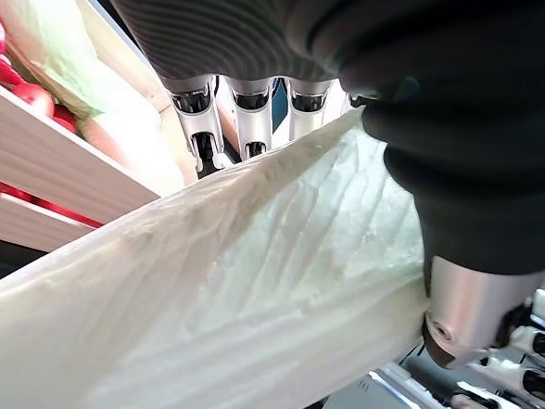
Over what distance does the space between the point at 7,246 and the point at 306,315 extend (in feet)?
1.168

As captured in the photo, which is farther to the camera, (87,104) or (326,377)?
(87,104)

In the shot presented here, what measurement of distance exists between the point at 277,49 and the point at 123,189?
28.3 cm

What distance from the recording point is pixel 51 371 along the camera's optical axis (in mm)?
87

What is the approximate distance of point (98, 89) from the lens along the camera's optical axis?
39.7cm

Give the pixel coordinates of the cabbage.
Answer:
(236, 303)

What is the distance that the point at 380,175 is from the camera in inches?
4.08

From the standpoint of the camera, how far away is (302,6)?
2.31 inches

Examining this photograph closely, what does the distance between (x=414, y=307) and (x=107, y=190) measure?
1.017 ft

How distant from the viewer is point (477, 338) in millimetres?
75

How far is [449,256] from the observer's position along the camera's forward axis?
0.071 meters

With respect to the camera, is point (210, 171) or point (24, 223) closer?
point (210, 171)

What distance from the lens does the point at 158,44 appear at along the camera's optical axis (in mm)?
87

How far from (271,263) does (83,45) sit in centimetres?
40.2

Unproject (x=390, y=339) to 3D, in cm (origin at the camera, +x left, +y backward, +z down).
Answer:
(-3.7, -8.8, 4.2)

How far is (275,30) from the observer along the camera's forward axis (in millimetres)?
72

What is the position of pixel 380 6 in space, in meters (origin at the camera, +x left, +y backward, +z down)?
(-0.017, -0.049, -0.031)
